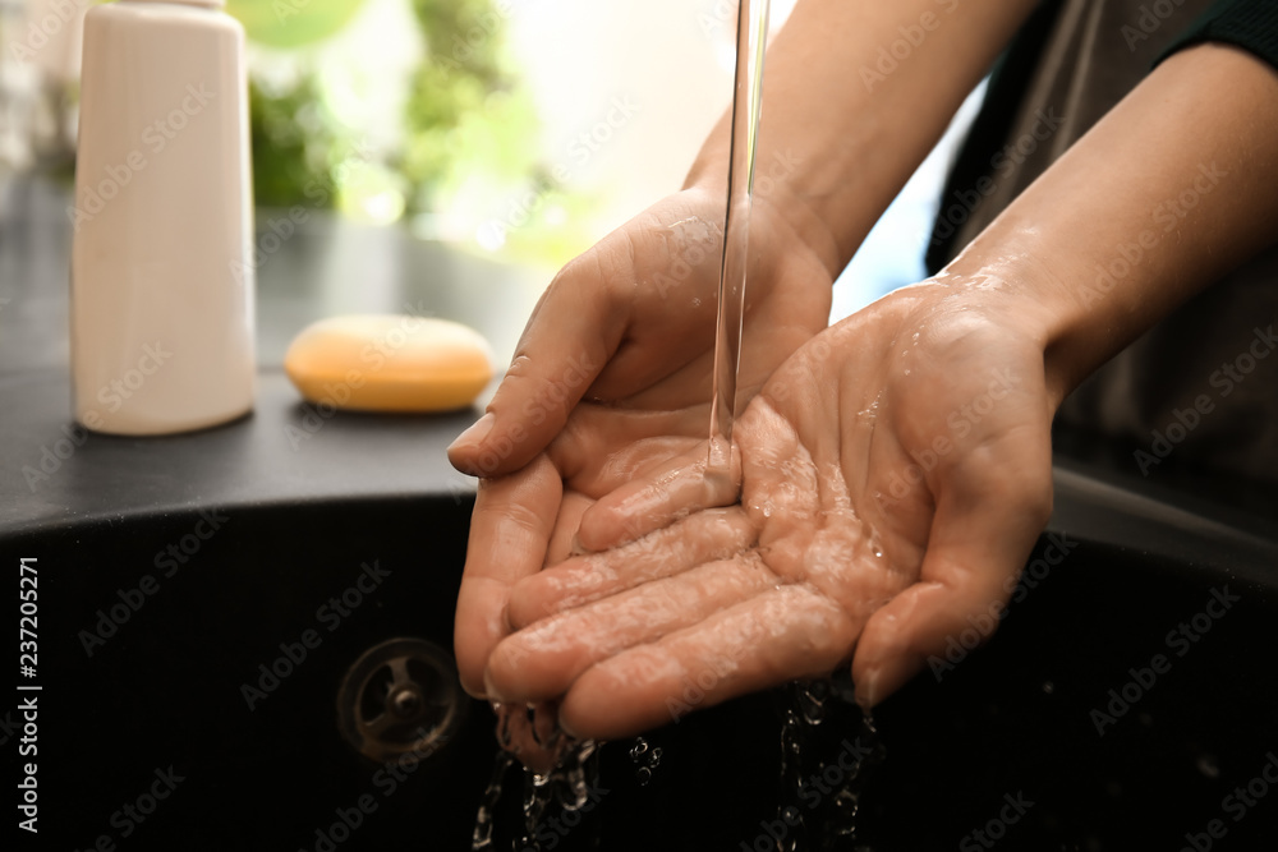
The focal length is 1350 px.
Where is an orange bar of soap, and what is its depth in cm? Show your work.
Location: (389, 363)
Edge pixels: (284, 360), (491, 365)
Size in the image = √((491 - 284)² + (365 - 360)²) = 207 px
Actual size ≈ 8.0 cm
Depth = focal length × actual size / size in the image = 1350 × 8.0 / 207 = 52.2 cm
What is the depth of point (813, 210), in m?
0.540
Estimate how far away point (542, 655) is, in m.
0.351
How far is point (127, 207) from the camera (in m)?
0.446
